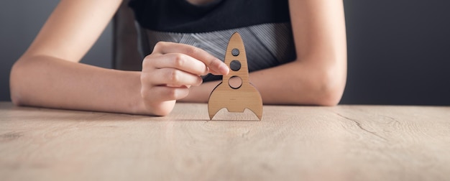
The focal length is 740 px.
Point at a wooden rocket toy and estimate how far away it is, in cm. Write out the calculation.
Position in the image: (235, 90)
Endpoints: (235, 111), (236, 32)
Size in pixels = sqrt((236 - 235)^2 + (111 - 32)^2) = 79 px
Physical size: about 11.7 cm
Depth = focal length * physical size / size in pixels = 740 * 11.7 / 79 = 109.6 cm
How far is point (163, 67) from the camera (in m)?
1.099
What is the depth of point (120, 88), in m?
1.240
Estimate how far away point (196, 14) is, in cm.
163.7
